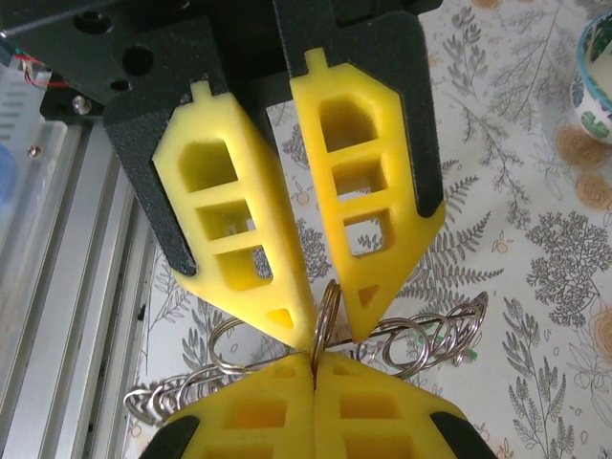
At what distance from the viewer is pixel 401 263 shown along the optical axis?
0.273ft

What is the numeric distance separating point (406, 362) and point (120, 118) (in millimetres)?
210

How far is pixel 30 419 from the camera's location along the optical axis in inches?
8.51

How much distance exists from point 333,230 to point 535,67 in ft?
1.12

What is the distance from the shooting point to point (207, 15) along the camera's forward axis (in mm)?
73

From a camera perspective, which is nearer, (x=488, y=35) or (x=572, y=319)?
(x=572, y=319)

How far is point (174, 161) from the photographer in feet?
0.25

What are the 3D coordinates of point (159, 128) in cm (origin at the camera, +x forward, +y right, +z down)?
(7.5, -3.0, -2.0)

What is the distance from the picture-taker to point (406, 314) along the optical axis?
241mm

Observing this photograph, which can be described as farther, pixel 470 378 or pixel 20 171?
pixel 20 171

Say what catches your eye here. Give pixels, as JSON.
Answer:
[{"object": "keyring", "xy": [331, 305]}]

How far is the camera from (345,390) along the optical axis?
0.233 feet

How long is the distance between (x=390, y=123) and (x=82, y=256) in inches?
9.95

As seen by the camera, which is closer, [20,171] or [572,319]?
[572,319]

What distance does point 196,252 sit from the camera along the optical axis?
0.08m

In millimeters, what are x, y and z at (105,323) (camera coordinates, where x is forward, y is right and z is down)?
(239, -131, 61)

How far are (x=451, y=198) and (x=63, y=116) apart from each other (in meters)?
0.30

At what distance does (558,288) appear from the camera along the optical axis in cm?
24.8
